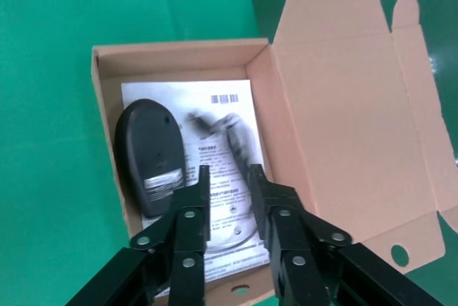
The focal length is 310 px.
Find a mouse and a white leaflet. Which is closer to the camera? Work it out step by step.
Mouse: at (150, 153), depth ~ 26.6 cm
White leaflet: at (220, 186), depth ~ 32.0 cm
Depths: 26.6 < 32.0
Closer: mouse
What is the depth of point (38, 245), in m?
0.25
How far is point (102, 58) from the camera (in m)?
0.26
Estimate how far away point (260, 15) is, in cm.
37.1
